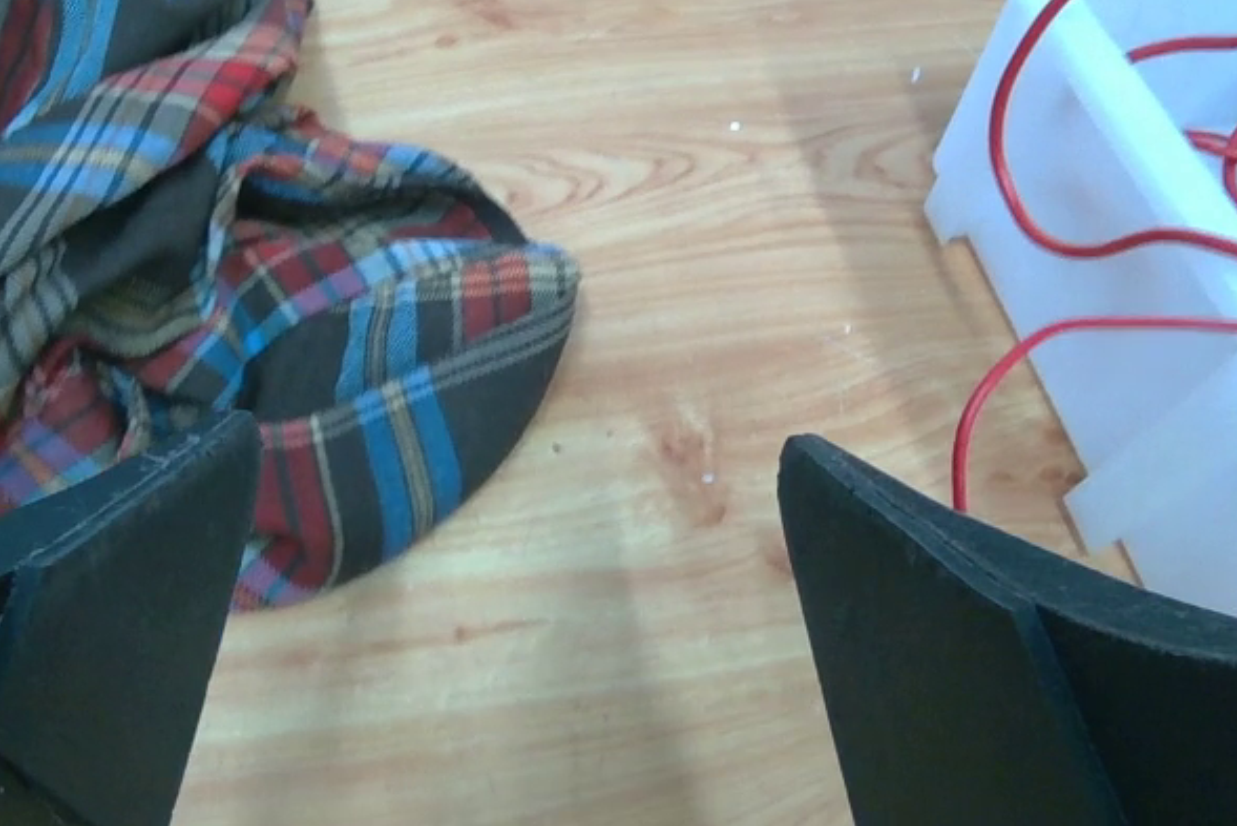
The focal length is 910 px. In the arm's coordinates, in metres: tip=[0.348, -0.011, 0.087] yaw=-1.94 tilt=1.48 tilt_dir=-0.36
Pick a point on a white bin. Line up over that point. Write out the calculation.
White bin: at (1229, 429)
Spot straight below the gripper: (544, 594)
Gap right in the image ~ 0.125 m
Gap up in the image ~ 0.010 m
Image right, in the arm's axes = (cos(yaw), sin(yaw)) = (cos(-1.94), sin(-1.94)) = (-0.361, -0.933)
Image up, in the arm's axes = (-sin(yaw), cos(yaw)) = (0.933, -0.361)
Move = gap right * image right + gap up * image up = 0.125 * (-0.361, -0.933) + 0.010 * (0.933, -0.361) = (-0.036, -0.120) m
New position = tip + move = (0.348, -0.011) + (-0.036, -0.120) = (0.312, -0.131) m
Length of the move = sqrt((-0.036)**2 + (-0.120)**2) = 0.125 m
Lined up already (within 0.02 m)? 0.125 >= 0.02, so no
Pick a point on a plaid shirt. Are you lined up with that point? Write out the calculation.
Plaid shirt: at (5, 240)
Spot straight below the gripper: (544, 594)
Gap right in the image ~ -0.105 m
Gap up in the image ~ 0.047 m
Image right, in the arm's axes = (cos(yaw), sin(yaw)) = (cos(-1.94), sin(-1.94)) = (-0.361, -0.933)
Image up, in the arm's axes = (-sin(yaw), cos(yaw)) = (0.933, -0.361)
Move = gap right * image right + gap up * image up = -0.105 * (-0.361, -0.933) + 0.047 * (0.933, -0.361) = (0.082, 0.081) m
New position = tip + move = (0.348, -0.011) + (0.082, 0.081) = (0.430, 0.070) m
Length of the move = sqrt(0.082**2 + 0.081**2) = 0.115 m
Lined up (within 0.02 m)? 0.115 >= 0.02, so no
